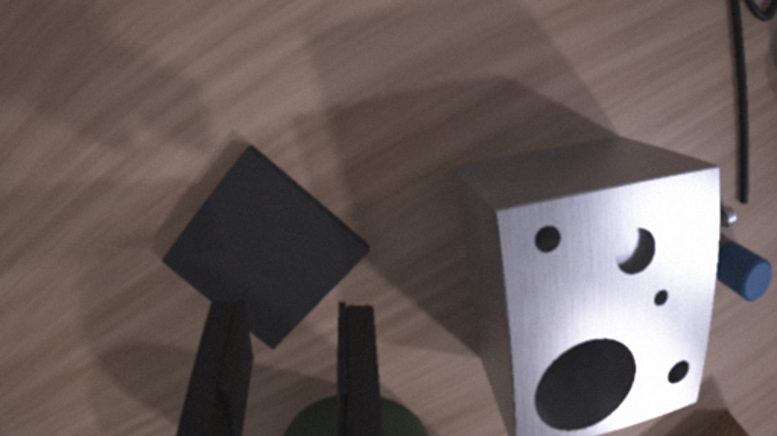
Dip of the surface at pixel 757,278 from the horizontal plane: 1 degree
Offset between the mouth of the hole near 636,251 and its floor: 0.5 centimeters
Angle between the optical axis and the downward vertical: 16 degrees
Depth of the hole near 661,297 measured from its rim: 0.3 centimeters
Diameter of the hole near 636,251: 1.4 centimeters
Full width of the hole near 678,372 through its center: 1.0 centimeters
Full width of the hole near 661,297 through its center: 0.6 centimeters
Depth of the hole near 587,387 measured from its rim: 3.6 centimeters
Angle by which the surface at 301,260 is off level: 0 degrees
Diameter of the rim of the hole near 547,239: 0.8 centimeters
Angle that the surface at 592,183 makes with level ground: 89 degrees
